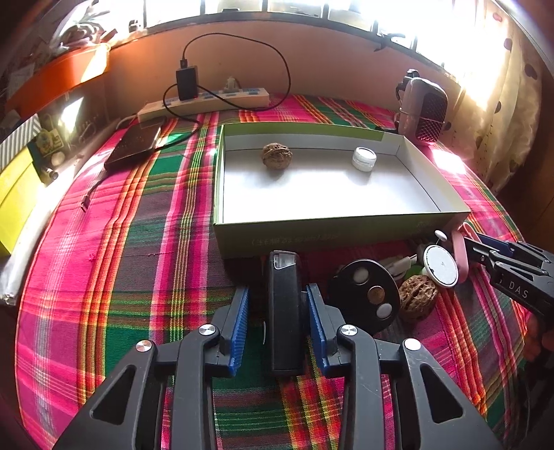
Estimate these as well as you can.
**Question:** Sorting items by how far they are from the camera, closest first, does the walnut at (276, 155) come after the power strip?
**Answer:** no

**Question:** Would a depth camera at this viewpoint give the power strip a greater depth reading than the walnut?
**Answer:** yes

